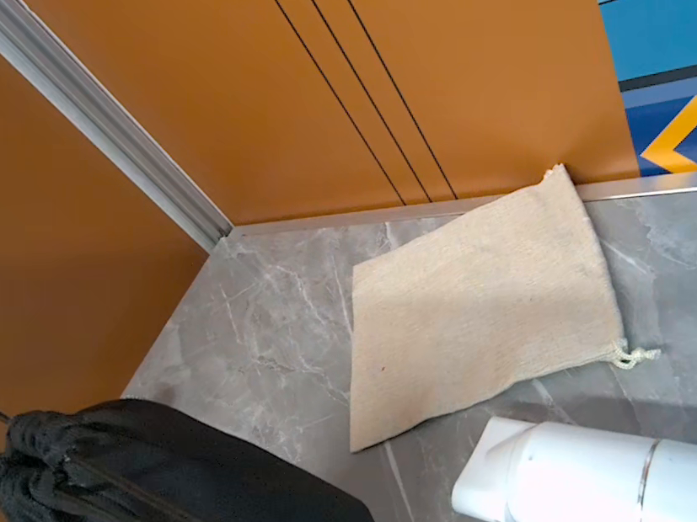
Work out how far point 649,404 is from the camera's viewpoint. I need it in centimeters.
34.6 cm
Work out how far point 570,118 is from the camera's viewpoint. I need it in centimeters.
49.6 cm
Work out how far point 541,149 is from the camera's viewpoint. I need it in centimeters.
53.5 cm
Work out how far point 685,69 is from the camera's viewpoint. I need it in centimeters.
41.7 cm
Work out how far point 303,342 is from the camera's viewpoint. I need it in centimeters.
59.8 cm
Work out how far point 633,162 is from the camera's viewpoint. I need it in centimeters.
49.8 cm
